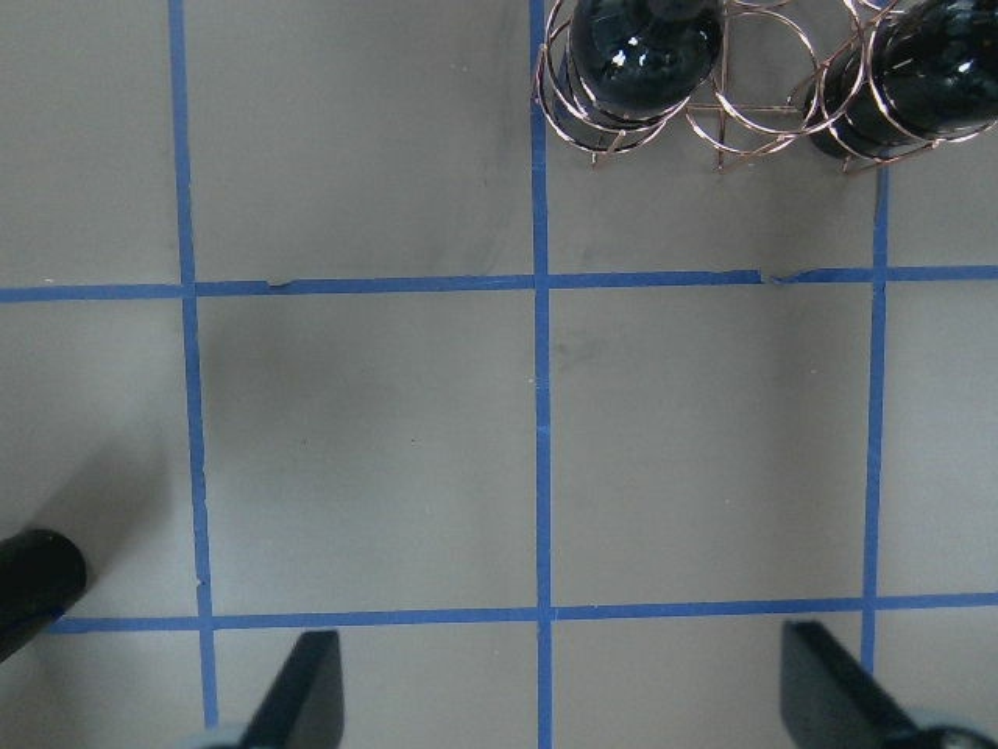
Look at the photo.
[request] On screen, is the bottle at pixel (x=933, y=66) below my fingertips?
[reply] no
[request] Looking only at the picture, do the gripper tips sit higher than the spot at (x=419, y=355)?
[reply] no
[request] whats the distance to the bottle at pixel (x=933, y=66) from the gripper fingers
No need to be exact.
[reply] 13 in
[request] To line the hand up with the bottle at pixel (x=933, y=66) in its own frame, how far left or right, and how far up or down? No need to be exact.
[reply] right by 8 in and up by 7 in
